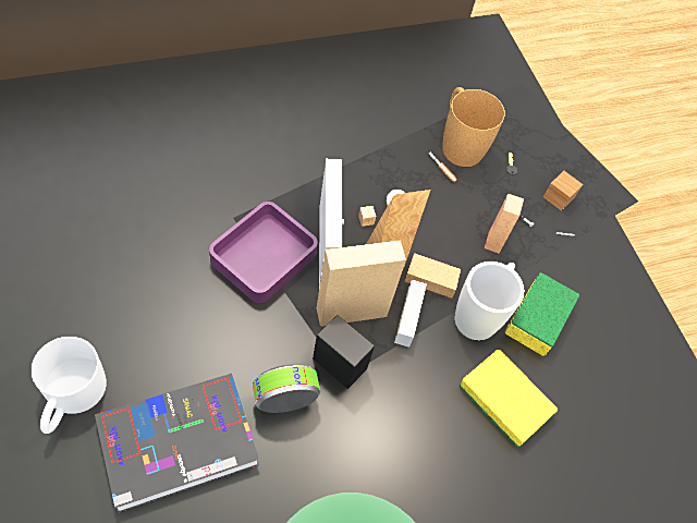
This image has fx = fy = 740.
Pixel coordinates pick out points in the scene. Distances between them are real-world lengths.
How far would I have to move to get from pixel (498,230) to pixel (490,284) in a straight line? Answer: around 10 cm
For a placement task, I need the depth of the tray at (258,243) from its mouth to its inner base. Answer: around 3 cm
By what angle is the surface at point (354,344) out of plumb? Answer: around 90°
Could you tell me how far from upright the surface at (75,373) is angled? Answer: around 90°
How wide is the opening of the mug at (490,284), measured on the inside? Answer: around 7 cm
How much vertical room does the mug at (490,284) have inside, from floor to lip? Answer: around 10 cm
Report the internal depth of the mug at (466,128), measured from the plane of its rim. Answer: around 10 cm
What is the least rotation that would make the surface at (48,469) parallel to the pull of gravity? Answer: around 90°
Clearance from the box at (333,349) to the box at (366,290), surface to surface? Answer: around 2 cm
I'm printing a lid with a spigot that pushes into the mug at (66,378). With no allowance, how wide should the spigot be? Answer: around 8 cm
